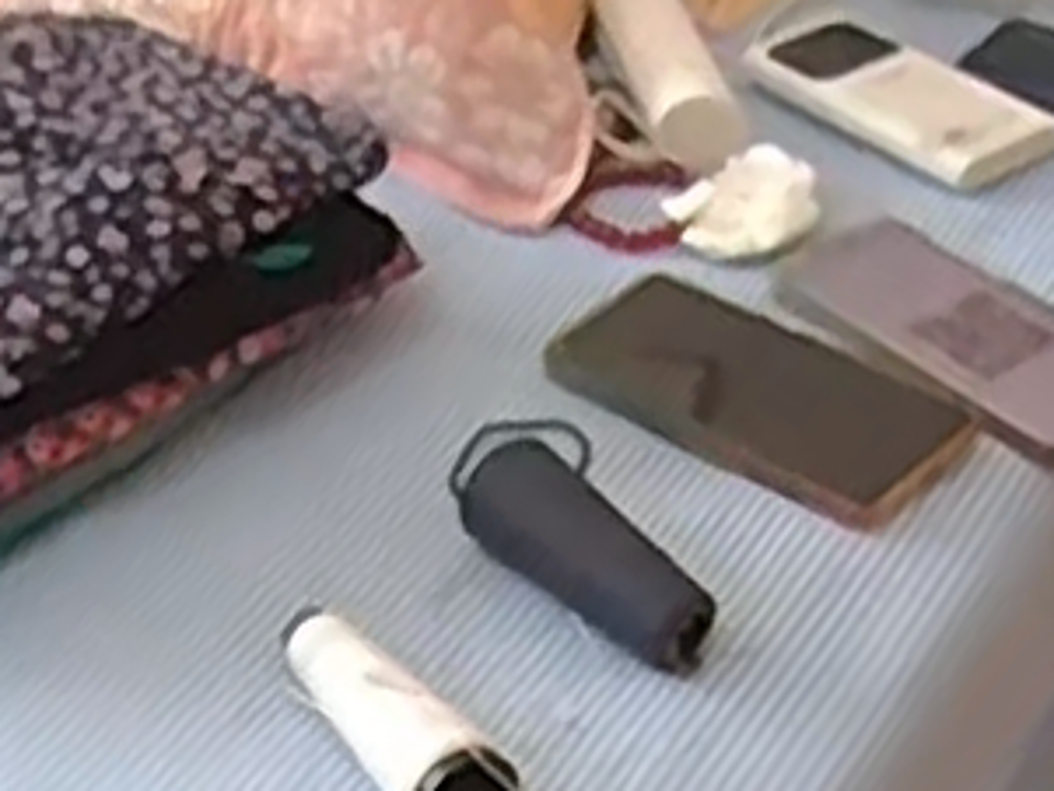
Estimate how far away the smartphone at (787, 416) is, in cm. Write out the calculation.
Opposite edges: (580, 317), (935, 482)
Physical size parallel to the image plane ≈ 15.7 cm
Size in pixels = √((935 − 580)² + (482 − 317)²) = 391 px
Focal length ≈ 2050 px
Depth = focal length × physical size ÷ size in pixels = 2050 × 15.7 ÷ 391 = 82.3 cm
